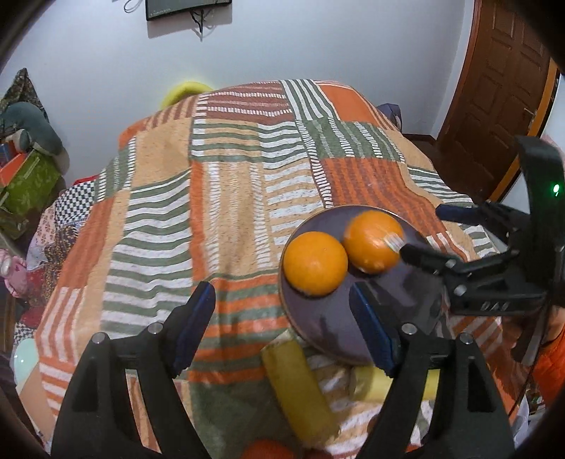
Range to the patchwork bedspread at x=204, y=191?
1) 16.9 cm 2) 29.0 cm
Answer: 2
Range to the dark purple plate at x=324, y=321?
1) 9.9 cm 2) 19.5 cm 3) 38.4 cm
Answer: 2
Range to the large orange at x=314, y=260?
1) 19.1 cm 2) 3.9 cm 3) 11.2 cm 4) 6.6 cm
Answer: 1
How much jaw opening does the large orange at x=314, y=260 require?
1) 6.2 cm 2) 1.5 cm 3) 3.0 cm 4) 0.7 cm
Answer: 1
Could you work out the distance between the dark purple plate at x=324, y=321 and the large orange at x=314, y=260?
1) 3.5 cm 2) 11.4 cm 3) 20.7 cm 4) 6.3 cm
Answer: 4
